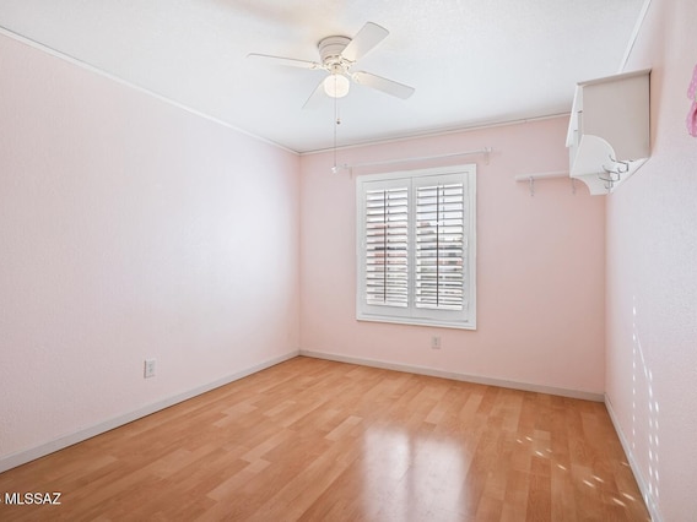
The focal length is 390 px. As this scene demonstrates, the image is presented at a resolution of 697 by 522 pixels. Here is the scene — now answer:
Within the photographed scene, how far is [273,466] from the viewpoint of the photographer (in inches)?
91.3

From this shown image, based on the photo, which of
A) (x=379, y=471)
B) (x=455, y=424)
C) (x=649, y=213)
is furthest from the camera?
(x=455, y=424)

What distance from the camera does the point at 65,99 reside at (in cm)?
254

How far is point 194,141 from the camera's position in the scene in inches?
136

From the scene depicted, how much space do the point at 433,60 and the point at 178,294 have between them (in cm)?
269

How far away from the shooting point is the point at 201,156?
3.54 metres

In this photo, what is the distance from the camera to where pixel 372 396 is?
3.47 m

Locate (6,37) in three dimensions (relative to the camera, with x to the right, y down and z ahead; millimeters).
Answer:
(-1983, -1300, 2253)

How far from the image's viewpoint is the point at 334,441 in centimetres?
263

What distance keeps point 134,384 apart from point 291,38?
269 centimetres

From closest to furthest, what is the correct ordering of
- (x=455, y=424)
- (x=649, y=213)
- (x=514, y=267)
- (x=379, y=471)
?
(x=649, y=213) < (x=379, y=471) < (x=455, y=424) < (x=514, y=267)

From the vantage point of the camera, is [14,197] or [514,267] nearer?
[14,197]

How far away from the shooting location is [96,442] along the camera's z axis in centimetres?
260

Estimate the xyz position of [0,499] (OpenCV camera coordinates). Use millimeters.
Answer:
(-1789, 1228, 1997)

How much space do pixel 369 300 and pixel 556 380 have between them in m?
1.98

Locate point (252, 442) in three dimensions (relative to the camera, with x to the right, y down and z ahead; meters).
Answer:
(-0.65, 1.23, 2.61)

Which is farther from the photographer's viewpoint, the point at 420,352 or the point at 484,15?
the point at 420,352

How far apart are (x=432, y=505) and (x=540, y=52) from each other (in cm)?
274

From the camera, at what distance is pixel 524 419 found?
2968 mm

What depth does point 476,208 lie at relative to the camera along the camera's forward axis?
3830 mm

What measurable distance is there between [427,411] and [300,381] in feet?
4.40

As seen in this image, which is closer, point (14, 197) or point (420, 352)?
point (14, 197)

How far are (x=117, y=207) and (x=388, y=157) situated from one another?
2712mm
